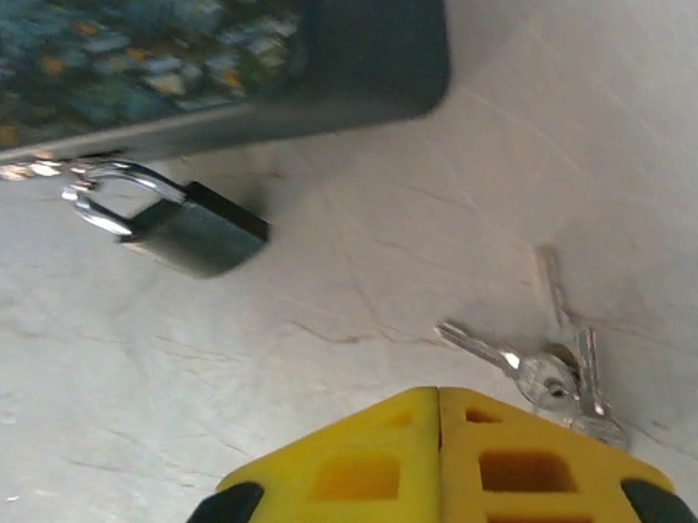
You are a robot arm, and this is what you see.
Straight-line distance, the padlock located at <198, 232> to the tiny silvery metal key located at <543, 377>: 10 centimetres.
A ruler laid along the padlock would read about 5 centimetres.
